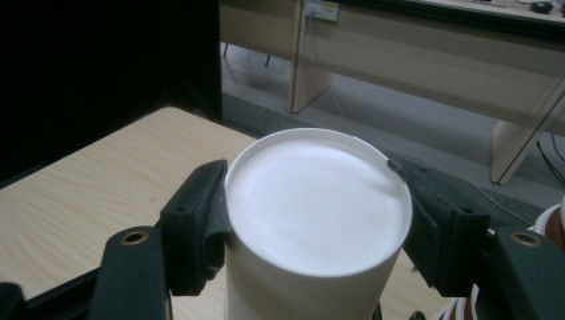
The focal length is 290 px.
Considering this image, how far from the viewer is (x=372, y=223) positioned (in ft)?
0.265

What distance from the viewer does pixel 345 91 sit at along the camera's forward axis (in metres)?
2.186

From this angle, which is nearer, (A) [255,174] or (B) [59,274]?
(A) [255,174]

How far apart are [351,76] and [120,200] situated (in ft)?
4.675

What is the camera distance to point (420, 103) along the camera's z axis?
2104mm

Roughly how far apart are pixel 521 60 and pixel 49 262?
1.582 m

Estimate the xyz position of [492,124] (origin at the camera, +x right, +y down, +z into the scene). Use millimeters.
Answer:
(1410, -235, 1926)

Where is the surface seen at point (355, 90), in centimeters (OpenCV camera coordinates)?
(55.8, -53.2, 220.7)

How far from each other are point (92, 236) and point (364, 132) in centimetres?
161.2

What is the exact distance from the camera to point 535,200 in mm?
1368

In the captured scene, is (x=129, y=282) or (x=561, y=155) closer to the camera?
(x=129, y=282)

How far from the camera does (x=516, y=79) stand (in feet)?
3.957

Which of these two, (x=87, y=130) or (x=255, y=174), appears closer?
(x=255, y=174)

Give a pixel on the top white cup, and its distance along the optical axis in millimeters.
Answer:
(319, 200), 86 millimeters

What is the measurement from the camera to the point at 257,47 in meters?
1.848

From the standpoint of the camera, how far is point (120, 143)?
1.647 feet

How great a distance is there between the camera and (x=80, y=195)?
0.403m

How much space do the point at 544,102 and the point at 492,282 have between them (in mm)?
1571
